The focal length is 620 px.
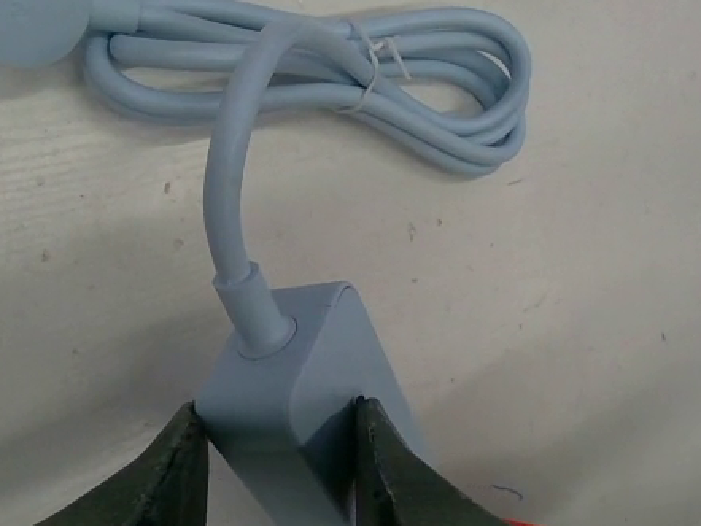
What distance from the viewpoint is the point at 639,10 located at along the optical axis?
33.0 centimetres

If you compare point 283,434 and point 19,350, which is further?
point 19,350

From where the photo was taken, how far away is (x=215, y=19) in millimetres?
202

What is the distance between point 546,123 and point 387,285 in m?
0.12

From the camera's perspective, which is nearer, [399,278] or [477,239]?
[399,278]

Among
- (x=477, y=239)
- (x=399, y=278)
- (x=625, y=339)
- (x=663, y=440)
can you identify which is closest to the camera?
(x=399, y=278)

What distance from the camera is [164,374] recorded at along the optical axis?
0.20 m

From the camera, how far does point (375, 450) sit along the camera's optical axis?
10.7cm

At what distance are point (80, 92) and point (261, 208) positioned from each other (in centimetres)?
6.9

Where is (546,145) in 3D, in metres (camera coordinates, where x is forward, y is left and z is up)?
(0.297, -0.091, 0.054)

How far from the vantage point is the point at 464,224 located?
272 mm

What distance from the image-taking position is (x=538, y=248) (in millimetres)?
295

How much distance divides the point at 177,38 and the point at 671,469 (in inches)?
13.69

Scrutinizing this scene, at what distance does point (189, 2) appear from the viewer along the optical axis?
0.20 meters

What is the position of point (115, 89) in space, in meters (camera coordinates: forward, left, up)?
(0.186, 0.071, 0.052)

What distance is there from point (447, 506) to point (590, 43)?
28.6 cm

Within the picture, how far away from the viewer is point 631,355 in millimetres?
335

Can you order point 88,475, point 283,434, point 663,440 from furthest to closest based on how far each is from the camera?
point 663,440
point 88,475
point 283,434

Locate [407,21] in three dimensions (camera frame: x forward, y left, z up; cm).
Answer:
(24.0, -2.1, 9.0)

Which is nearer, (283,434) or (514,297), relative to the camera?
(283,434)

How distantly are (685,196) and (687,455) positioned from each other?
152 mm

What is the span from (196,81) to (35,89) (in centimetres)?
5.0

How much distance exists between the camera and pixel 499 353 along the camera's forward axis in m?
0.28
